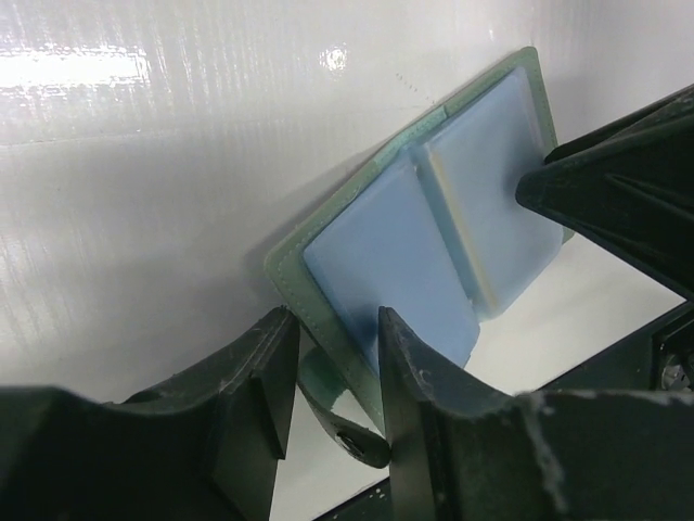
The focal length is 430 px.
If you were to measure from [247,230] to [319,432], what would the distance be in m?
0.092

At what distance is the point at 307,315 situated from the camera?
14.3 centimetres

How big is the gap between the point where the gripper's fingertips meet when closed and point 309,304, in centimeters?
1.2

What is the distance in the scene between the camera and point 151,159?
0.404 ft

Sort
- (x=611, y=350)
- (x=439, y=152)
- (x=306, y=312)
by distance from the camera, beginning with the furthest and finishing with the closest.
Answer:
(x=611, y=350) → (x=439, y=152) → (x=306, y=312)

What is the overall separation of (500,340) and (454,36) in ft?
0.495

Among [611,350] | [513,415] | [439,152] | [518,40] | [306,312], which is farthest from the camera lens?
[611,350]

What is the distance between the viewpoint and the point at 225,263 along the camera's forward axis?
14.1cm

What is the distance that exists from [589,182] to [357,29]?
10.2 centimetres

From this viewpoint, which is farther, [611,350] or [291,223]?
[611,350]

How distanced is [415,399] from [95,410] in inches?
1.82

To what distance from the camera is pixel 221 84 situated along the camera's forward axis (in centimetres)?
12.8

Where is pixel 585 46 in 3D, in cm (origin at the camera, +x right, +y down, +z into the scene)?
(11.8, -11.1, 21.2)

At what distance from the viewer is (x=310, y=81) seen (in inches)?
5.63

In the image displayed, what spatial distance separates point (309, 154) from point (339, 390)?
3.47 inches

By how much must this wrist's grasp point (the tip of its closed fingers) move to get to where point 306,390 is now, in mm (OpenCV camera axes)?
(-12, 30, 5)

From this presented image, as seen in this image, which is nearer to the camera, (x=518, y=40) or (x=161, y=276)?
(x=161, y=276)

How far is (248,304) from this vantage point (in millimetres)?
149

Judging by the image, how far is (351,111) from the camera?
0.154m

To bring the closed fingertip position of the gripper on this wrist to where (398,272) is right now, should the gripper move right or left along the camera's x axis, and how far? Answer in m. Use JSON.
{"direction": "right", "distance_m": 0.022}

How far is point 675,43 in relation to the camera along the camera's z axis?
255 mm

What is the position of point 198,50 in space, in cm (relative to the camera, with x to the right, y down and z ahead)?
(-4.5, -6.3, 12.3)

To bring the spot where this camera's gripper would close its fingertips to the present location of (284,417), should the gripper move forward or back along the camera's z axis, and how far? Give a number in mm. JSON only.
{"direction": "back", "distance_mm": 29}

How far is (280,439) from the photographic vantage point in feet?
0.367

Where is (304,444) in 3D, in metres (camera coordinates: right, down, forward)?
(-0.020, 0.075, 0.176)

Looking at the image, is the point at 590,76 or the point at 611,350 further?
the point at 611,350

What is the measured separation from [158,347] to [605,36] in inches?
10.13
